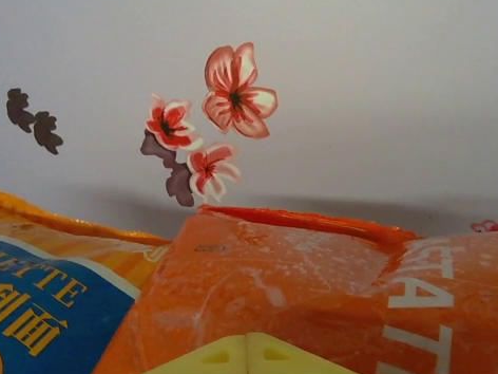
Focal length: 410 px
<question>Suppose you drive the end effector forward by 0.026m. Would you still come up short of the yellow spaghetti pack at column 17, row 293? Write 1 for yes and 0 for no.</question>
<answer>1</answer>
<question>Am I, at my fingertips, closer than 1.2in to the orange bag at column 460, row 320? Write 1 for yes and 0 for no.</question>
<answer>0</answer>
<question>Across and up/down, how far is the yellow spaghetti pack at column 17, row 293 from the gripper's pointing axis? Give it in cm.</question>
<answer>left 8.6cm, down 2.7cm</answer>
